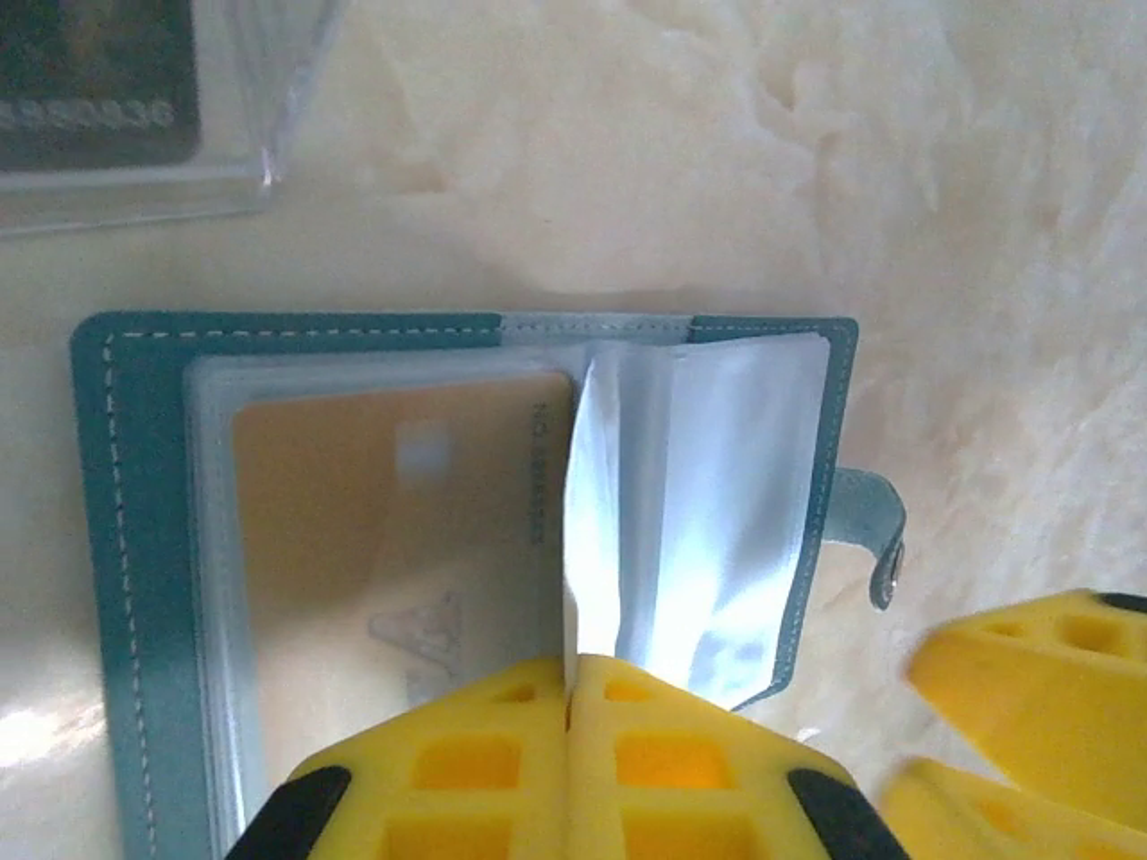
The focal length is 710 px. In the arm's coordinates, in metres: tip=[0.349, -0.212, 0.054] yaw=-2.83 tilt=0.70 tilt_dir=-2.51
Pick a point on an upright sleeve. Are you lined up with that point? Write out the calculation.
Upright sleeve: pixel (594, 509)
Spot straight below the gripper: (451, 606)
Gap right in the image: about 0.026 m
Gap up in the image: about 0.013 m
Image right, in the arm's axes = (cos(yaw), sin(yaw)) = (cos(-2.83), sin(-2.83)) = (-0.952, -0.307)
Image up, in the arm's axes = (-sin(yaw), cos(yaw)) = (0.307, -0.952)
Move = gap right * image right + gap up * image up = 0.026 * (-0.952, -0.307) + 0.013 * (0.307, -0.952) = (-0.021, -0.020) m
New position = tip + move = (0.349, -0.212) + (-0.021, -0.020) = (0.328, -0.232) m
Distance to move = sqrt((-0.021)^2 + (-0.020)^2) = 0.029 m
Lined up (within 0.02 m)? 0.029 >= 0.02, so no
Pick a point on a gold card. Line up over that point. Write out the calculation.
Gold card: pixel (395, 538)
Spot straight below the gripper: (451, 606)
Gap right in the image: about -0.009 m
Gap up in the image: about 0.014 m
Image right, in the arm's axes = (cos(yaw), sin(yaw)) = (cos(-2.83), sin(-2.83)) = (-0.952, -0.307)
Image up, in the arm's axes = (-sin(yaw), cos(yaw)) = (0.307, -0.952)
Move = gap right * image right + gap up * image up = -0.009 * (-0.952, -0.307) + 0.014 * (0.307, -0.952) = (0.013, -0.011) m
New position = tip + move = (0.349, -0.212) + (0.013, -0.011) = (0.362, -0.223) m
Distance to move = sqrt(0.013^2 + (-0.011)^2) = 0.017 m
Lined up to begin with (within 0.02 m)? 0.017 < 0.02, so yes
